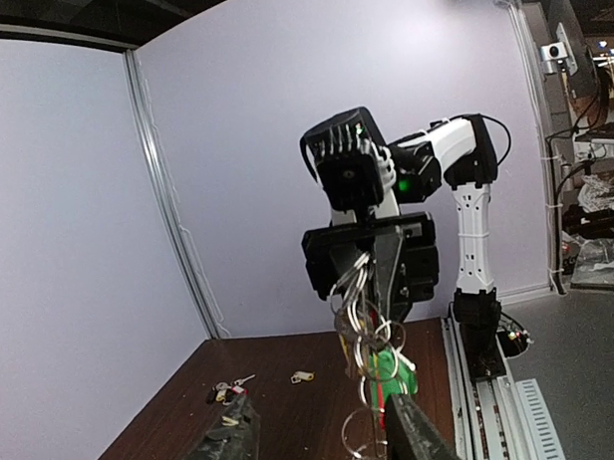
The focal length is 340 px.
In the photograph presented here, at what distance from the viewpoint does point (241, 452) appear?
0.072m

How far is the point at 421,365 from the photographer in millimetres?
619

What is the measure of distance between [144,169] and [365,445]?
2.952 ft

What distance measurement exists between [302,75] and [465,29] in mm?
404

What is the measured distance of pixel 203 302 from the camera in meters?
1.019

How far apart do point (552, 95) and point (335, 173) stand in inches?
28.11

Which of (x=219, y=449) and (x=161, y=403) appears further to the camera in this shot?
(x=161, y=403)

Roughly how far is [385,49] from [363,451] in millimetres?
806

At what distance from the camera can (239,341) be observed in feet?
3.063

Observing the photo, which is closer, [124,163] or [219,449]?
[219,449]

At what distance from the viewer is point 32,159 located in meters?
0.553

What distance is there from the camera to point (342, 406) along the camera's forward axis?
57.0 centimetres

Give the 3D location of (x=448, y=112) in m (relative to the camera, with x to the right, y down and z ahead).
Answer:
(0.317, -0.269, 0.681)

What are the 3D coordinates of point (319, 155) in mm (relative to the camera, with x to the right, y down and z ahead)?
(7, -42, 187)

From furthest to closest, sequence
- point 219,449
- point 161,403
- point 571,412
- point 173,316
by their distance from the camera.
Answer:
point 173,316, point 161,403, point 571,412, point 219,449

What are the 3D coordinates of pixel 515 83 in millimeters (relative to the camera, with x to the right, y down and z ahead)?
(473, -339, 612)

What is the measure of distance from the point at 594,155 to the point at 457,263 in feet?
1.478

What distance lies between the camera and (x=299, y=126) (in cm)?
78.8

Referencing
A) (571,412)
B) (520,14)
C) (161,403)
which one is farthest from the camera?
(161,403)

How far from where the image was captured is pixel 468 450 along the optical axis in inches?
15.05

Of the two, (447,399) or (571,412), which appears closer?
(571,412)

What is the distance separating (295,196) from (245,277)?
29.1 cm

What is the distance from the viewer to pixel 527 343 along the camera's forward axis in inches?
21.63
